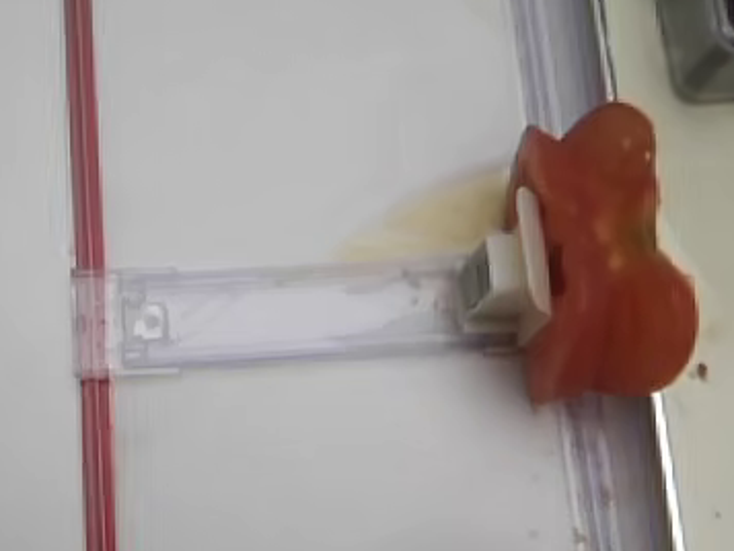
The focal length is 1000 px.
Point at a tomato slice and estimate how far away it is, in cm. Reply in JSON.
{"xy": [619, 334], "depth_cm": 30.0}
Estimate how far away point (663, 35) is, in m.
0.369
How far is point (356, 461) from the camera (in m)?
0.345
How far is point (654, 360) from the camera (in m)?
0.297
